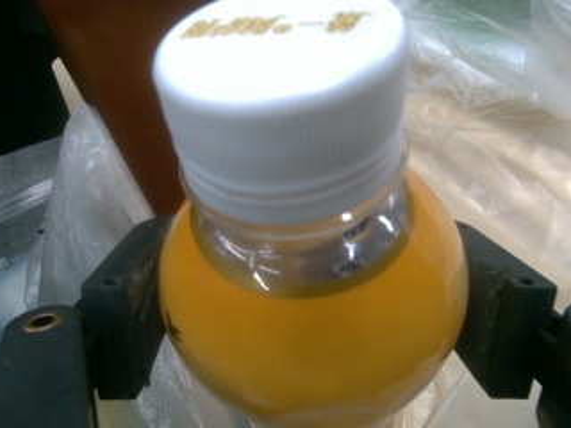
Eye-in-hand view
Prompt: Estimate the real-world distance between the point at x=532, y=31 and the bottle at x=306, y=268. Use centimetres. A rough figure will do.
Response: 18 cm

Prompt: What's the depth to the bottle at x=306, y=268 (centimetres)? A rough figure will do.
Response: 6 cm

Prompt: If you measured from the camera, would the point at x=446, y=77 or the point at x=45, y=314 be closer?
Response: the point at x=45, y=314

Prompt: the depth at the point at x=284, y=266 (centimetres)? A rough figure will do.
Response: 6 cm

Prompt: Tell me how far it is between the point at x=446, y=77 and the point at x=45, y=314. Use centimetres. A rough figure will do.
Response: 26 cm

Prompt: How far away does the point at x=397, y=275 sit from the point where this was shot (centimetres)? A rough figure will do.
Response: 7 cm

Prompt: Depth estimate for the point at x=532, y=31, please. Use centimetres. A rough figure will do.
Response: 18 cm

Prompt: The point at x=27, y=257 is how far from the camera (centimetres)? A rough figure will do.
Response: 34 cm

